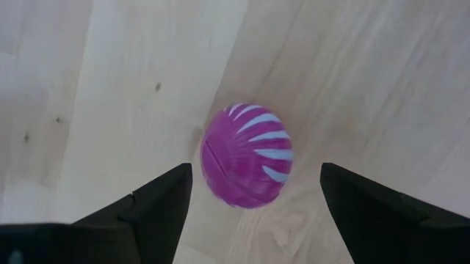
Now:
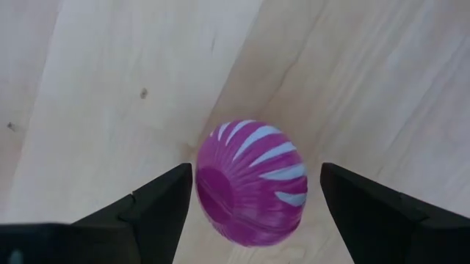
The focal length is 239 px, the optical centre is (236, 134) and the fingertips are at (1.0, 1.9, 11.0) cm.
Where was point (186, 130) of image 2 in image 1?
[194, 116]
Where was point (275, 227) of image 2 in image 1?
[260, 195]
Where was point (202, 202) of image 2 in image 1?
[203, 161]
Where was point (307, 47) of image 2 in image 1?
[289, 39]
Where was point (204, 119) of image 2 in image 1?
[208, 106]
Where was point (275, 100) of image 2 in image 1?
[266, 85]
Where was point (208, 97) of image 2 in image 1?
[209, 87]
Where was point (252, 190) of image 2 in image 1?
[247, 160]
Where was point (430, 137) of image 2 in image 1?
[410, 111]
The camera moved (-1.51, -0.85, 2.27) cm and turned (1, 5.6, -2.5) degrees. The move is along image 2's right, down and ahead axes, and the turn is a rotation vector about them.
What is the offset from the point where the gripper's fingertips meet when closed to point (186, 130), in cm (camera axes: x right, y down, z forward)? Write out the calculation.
Same point in image 1: (194, 116)
Lens distortion: small
Without the rotation = (194, 116) rotated by (-1, -5.6, 2.5) degrees = (170, 117)
Disparity in x = 170 - 186 = -16 px
Pixels from centre = 170 - 236 = -66 px
Depth = (focal length × move right - pixels from centre × move ahead) / disparity = (239 × (-1.51) - (-66) × 2.27) / (-16) = (-360.89 - (-149.82)) / (-16) = -211.07 / (-16) = 13.2 cm
Right of the camera = (x - centre x) × depth / focal length = (186 - 236) × 13.2 / 239 = -2.8 cm
Down from the camera = (y - centre y) × depth / focal length = (130 - 134) × 13.2 / 239 = -0.2 cm
From the fingertips = (right, down, depth) - fingertips = (-2.8, -0.2, 13.2) - (1.0, 1.9, 11.0) = (-3.8, -2.1, 2.2) cm
Is that point where the fingertips would close? no
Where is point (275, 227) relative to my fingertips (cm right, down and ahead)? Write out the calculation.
Same point in image 1: (260, 195)
Lens distortion: small
Without the rotation = (260, 195) rotated by (-1, -5.6, 2.5) degrees = (234, 200)
Disparity in x = 234 - 275 = -41 px
Pixels from centre = 234 - 236 = -2 px
Depth = (focal length × move right - pixels from centre × move ahead) / disparity = (239 × (-1.51) - (-2) × 2.27) / (-41) = (-360.89 - (-4.54)) / (-41) = -356.35 / (-41) = 8.7 cm
Right of the camera = (x - centre x) × depth / focal length = (275 - 236) × 8.7 / 239 = 1.4 cm
Down from the camera = (y - centre y) × depth / focal length = (227 - 134) × 8.7 / 239 = 3.4 cm
From the fingertips = (right, down, depth) - fingertips = (1.4, 3.4, 8.7) - (1.0, 1.9, 11.0) = (0.4, 1.5, -2.3) cm
Is that point where the fingertips would close? maybe
